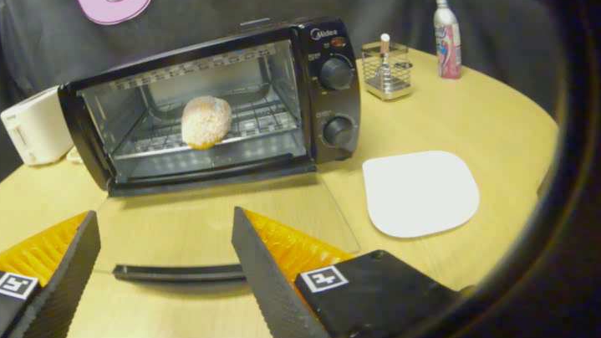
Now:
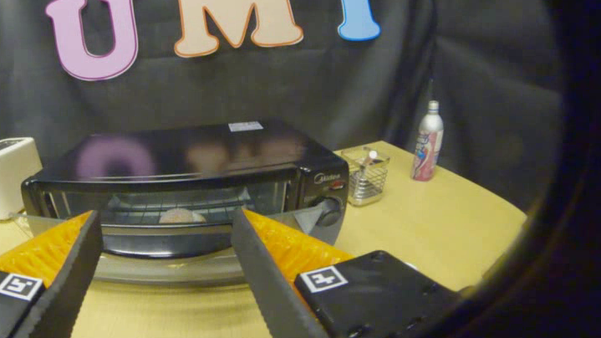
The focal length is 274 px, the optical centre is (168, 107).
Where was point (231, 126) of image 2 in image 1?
[242, 23]
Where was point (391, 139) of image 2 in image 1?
[416, 45]
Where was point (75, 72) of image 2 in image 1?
[100, 19]
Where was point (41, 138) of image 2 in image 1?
hidden
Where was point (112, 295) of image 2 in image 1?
[153, 195]
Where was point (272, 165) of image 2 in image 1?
[269, 28]
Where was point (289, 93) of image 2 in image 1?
[304, 6]
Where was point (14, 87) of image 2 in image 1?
[48, 46]
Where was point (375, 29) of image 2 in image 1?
out of view
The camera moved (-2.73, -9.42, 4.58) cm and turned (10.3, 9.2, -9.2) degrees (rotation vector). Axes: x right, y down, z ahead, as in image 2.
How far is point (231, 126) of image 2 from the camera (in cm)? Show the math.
Same point in image 1: (242, 23)
Lens distortion: too large to triangulate
Depth ≈ 40.8 cm
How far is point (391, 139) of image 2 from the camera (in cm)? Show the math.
Same point in image 1: (416, 45)
Lens distortion: too large to triangulate
Depth ≈ 65.9 cm
